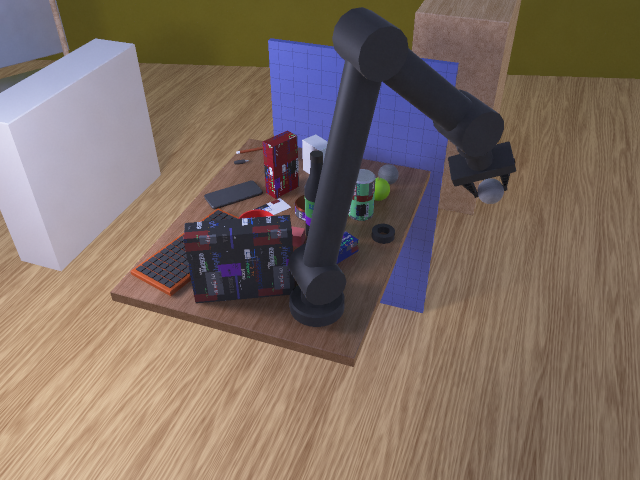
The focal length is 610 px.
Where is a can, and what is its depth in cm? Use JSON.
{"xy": [363, 196], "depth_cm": 152.9}
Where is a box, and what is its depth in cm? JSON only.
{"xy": [239, 258], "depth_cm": 128.5}
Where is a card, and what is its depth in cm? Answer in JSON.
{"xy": [274, 206], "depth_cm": 163.4}
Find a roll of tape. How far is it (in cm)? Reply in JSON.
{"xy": [382, 237], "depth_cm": 149.8}
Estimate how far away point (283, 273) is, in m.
1.327
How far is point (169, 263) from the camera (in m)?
1.430
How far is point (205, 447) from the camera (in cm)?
195.2
